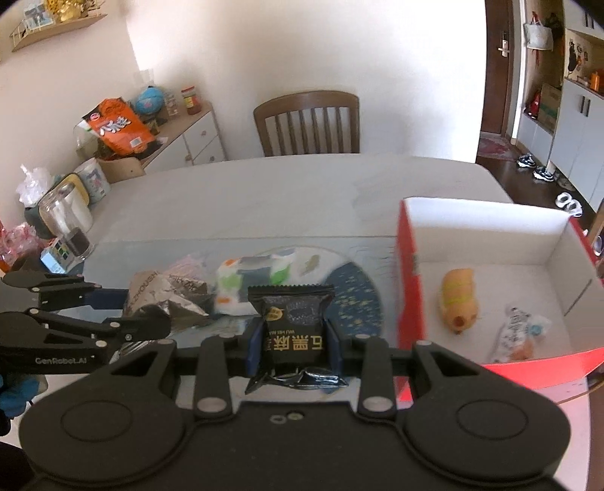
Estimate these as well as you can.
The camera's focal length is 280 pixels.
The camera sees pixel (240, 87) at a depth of 110.6 centimetres.
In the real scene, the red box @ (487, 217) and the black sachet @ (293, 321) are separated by 31.1 centimetres, point to point.
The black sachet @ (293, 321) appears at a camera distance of 14.0 centimetres.
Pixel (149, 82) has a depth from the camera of 107.9 centimetres.
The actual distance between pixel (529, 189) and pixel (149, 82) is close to 272.6 centimetres.
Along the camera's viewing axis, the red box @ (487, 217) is 30.2 centimetres out.
